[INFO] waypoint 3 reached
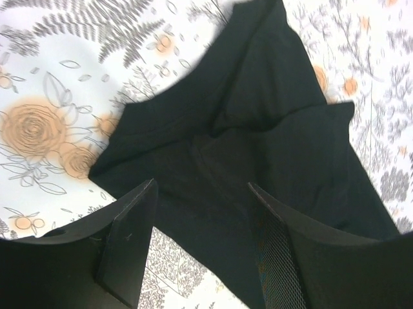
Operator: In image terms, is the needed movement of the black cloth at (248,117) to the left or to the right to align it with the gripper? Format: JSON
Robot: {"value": "left"}
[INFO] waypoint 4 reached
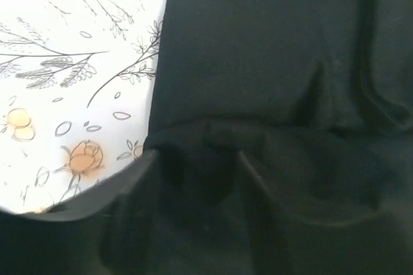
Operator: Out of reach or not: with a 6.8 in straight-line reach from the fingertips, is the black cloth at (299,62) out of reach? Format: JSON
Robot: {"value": false}
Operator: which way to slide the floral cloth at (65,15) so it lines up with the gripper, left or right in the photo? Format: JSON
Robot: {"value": "right"}
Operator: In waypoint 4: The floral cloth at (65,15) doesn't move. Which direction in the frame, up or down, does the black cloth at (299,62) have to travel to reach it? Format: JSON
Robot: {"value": "up"}
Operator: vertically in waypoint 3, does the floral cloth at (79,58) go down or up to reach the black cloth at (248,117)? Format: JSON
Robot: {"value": "down"}
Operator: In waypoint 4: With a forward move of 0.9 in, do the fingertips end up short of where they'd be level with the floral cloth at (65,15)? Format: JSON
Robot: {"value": true}
